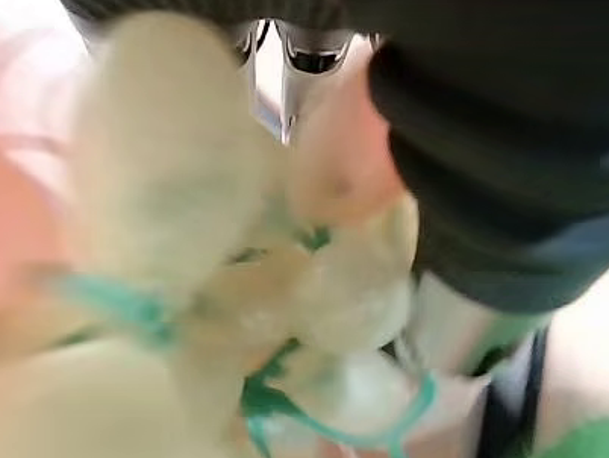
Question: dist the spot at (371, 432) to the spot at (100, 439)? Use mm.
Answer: 54 millimetres

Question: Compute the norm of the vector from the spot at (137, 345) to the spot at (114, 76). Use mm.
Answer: 48 millimetres

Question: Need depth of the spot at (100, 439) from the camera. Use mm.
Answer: 75 millimetres

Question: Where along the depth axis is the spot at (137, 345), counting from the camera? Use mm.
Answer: 88 millimetres

